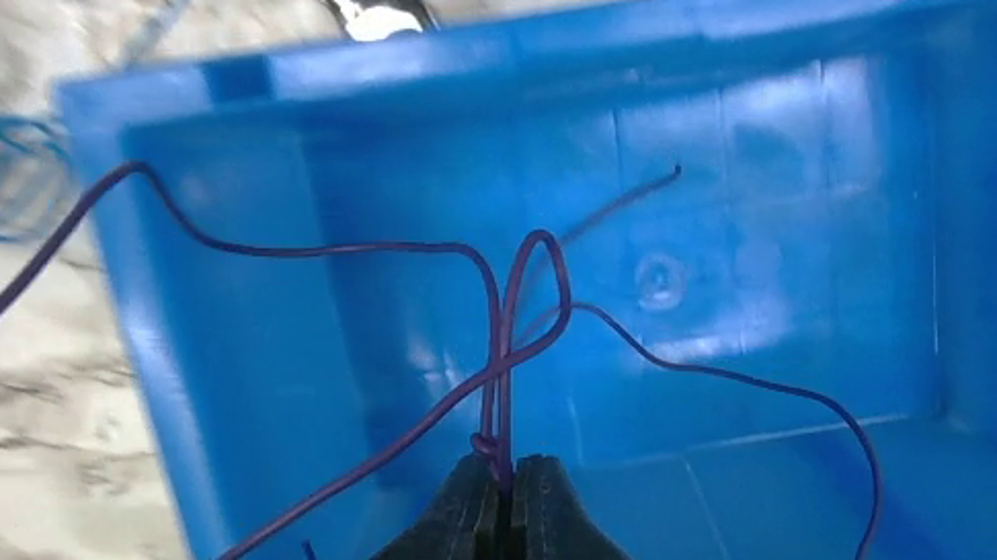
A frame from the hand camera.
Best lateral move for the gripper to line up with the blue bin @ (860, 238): right.
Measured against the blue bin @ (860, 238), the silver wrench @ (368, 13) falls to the left in the image.
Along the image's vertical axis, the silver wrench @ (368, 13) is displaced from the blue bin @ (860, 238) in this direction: up.
